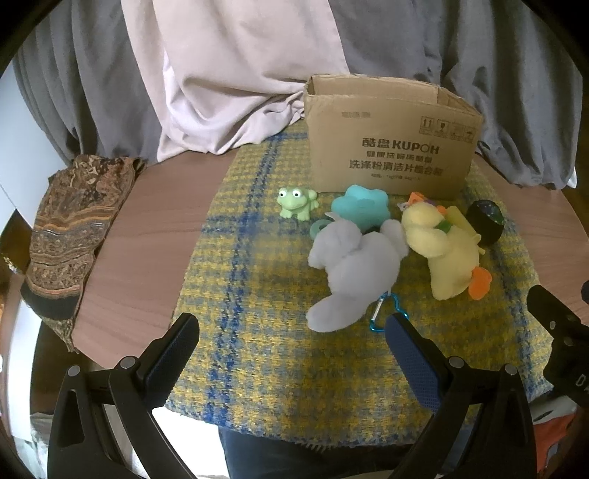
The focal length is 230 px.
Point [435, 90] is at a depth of 0.252 m.
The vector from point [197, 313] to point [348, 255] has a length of 0.180 m.
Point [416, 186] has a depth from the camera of 0.278 m.
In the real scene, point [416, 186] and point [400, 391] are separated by 0.261 m, point to point.
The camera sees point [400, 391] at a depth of 0.161 m.
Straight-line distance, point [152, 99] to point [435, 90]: 0.634 m.
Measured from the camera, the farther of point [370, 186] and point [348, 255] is point [370, 186].
